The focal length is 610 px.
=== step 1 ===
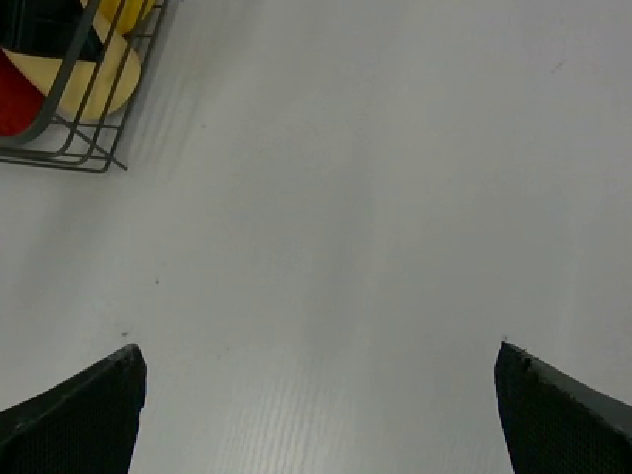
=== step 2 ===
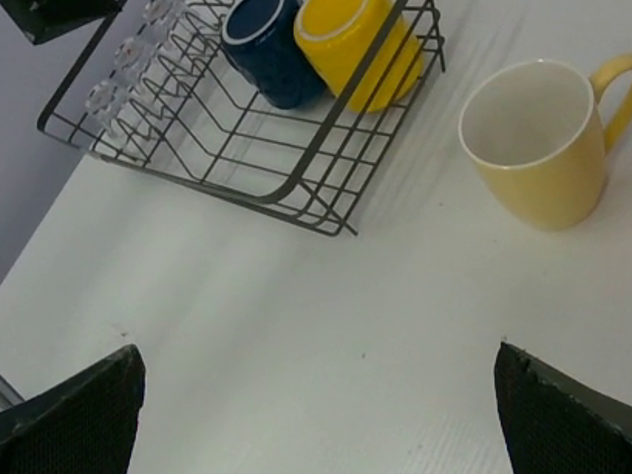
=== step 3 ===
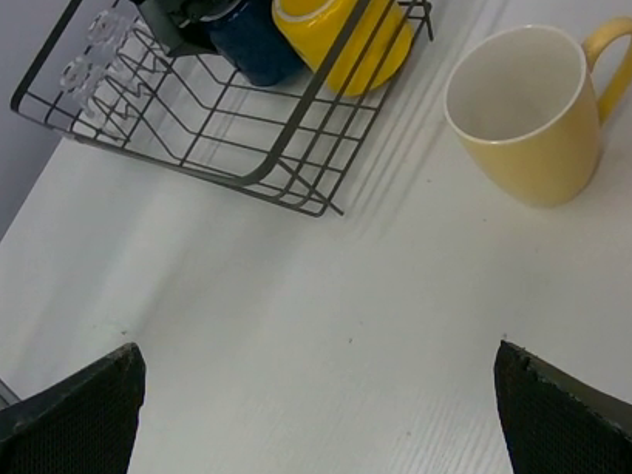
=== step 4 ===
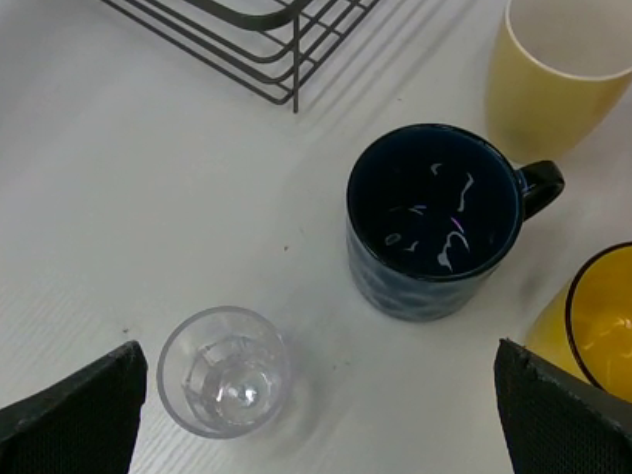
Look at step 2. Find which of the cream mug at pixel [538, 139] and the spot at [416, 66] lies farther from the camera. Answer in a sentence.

The spot at [416, 66] is the farther one.

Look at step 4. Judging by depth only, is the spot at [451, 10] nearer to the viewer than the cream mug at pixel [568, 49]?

no

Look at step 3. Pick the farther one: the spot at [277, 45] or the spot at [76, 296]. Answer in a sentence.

It's the spot at [76, 296].

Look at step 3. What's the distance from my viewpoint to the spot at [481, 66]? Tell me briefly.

Close to 0.372 m.

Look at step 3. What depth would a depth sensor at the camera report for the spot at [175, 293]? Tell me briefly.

About 0.563 m from the camera.

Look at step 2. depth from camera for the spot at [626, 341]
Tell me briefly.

About 0.367 m from the camera.

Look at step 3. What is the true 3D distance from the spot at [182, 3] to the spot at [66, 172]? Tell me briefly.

Around 0.334 m.

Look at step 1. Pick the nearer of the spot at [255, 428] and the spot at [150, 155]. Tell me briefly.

Looks like the spot at [255, 428].

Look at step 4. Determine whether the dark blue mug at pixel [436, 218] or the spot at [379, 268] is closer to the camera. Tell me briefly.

Going with the spot at [379, 268].

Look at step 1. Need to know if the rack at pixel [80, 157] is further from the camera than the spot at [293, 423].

yes

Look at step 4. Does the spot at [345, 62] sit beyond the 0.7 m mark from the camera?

no

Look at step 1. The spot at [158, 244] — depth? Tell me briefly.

Roughly 0.484 m from the viewpoint.

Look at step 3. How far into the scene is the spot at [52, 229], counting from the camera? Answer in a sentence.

It's roughly 0.721 m from the lens.

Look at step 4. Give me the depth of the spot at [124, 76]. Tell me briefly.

Depth: 0.444 m.

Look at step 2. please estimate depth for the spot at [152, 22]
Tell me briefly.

Approximately 0.696 m.

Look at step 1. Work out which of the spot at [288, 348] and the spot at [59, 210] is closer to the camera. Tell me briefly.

The spot at [288, 348], I think.

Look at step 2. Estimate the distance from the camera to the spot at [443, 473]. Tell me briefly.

Around 0.386 m.

